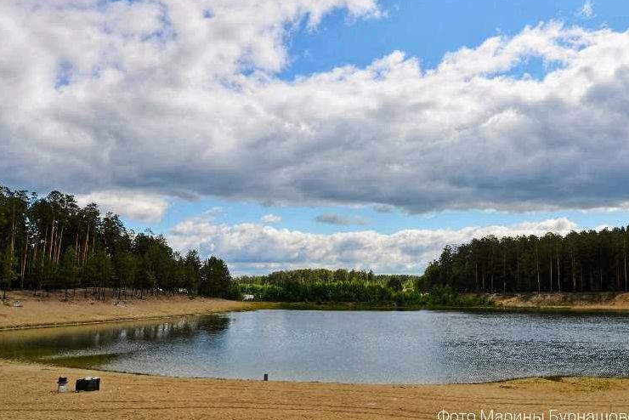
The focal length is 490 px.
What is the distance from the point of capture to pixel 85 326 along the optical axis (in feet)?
254

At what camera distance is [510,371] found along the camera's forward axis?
124ft

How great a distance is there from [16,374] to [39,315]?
52.4m

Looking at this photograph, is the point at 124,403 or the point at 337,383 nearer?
the point at 124,403

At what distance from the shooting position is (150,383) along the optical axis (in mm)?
28906

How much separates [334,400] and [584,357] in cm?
3041

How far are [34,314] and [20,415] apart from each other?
6534cm

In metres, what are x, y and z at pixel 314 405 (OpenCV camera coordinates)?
(0.02, 9.23, 23.23)

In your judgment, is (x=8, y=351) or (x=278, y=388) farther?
(x=8, y=351)

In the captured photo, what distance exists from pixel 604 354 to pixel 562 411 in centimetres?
2851

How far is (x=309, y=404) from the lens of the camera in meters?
23.7

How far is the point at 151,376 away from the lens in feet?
111

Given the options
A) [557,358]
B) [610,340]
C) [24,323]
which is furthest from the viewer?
[24,323]

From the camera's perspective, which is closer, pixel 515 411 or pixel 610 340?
pixel 515 411

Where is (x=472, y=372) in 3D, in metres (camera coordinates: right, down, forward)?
(12.00, 12.38, 37.30)

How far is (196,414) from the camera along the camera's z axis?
2118 centimetres

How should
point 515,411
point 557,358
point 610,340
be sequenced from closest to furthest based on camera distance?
point 515,411, point 557,358, point 610,340

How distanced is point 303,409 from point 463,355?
1141 inches

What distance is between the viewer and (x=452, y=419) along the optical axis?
20.5 m

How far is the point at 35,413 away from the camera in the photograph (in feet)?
68.2

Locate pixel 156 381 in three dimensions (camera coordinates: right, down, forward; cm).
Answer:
(-959, 1043, 3022)

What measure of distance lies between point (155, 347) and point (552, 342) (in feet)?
147

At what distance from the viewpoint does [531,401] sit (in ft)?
79.9
